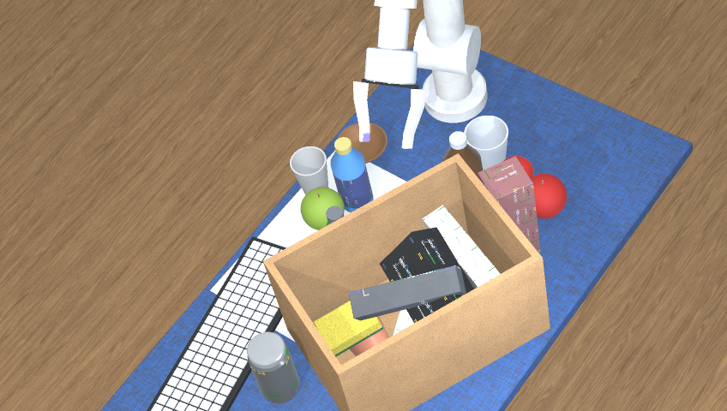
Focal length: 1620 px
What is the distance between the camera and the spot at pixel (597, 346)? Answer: 12 feet
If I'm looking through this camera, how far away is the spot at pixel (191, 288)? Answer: 13 feet
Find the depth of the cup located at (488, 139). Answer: 10 feet
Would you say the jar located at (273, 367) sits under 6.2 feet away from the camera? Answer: No
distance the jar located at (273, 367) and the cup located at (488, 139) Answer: 2 feet
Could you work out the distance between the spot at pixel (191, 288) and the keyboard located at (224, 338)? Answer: 4 feet
